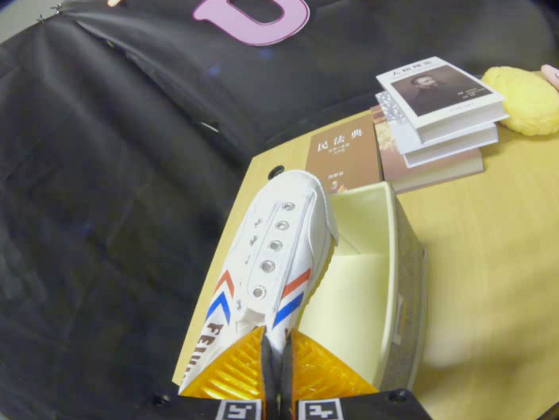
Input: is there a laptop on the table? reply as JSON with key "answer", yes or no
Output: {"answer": "no"}
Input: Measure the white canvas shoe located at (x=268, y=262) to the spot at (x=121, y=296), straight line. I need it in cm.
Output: 70.2
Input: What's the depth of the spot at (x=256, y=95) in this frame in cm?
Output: 80.1
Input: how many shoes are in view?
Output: There is one shoe in view.
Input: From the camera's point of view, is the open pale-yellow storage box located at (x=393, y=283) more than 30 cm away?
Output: No
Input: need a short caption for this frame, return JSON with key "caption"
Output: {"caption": "Wrist camera view of a gripper at a sneaker beside an open box, with books on a wooden table"}
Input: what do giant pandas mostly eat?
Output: Giant pandas mostly eat bamboo.
